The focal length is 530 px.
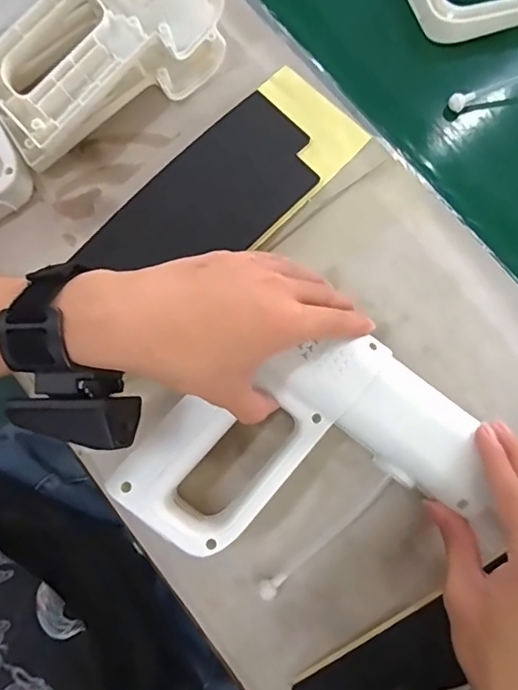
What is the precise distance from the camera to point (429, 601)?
1.177 feet

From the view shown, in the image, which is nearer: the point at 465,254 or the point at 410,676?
the point at 410,676

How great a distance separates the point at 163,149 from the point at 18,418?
24.5 cm

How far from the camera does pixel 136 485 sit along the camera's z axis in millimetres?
332

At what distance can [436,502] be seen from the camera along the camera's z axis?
34.3 centimetres

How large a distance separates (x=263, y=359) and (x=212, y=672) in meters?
0.319

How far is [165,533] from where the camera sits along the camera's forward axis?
0.327 meters

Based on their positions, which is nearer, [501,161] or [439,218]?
[439,218]

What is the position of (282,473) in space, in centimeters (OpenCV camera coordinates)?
(1.6, 8.1, 33.8)

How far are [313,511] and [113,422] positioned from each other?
174 mm

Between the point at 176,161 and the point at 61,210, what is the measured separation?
0.102 meters

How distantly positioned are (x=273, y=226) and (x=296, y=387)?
14.0cm

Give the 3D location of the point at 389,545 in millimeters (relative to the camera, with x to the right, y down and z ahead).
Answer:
(94, 143, 377)

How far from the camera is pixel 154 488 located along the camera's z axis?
0.335 meters

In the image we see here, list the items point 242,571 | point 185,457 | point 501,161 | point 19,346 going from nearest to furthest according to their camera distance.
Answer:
point 19,346 → point 185,457 → point 242,571 → point 501,161

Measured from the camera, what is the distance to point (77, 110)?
1.286ft

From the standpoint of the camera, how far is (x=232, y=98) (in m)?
0.428

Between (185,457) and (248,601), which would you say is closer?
(185,457)

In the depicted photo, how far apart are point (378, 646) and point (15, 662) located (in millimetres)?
239

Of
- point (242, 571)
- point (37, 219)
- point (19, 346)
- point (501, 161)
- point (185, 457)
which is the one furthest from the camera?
point (501, 161)

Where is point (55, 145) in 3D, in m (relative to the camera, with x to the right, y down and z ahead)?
(-0.150, -0.149, 0.398)

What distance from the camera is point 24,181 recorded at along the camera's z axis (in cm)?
42.2

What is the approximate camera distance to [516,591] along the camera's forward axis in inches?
11.02
